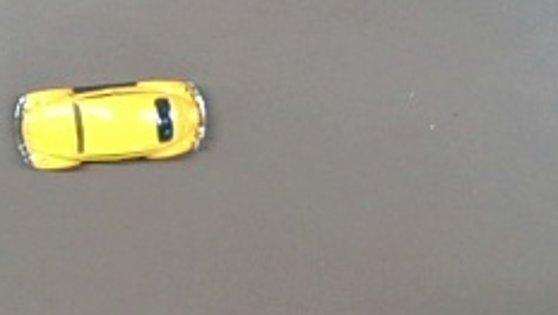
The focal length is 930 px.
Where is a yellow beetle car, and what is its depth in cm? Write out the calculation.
Location: (116, 121)
Edges: (18, 132), (205, 117)
Span in pixels = sqrt((205 - 18)**2 + (132 - 117)**2) = 188 px
True span ~ 11.0 cm
Depth = focal length * true span / span in pixels = 930 * 11.0 / 188 = 54.4 cm
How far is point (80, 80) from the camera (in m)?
0.57
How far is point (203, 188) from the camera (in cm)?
57.3
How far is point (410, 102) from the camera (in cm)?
56.7
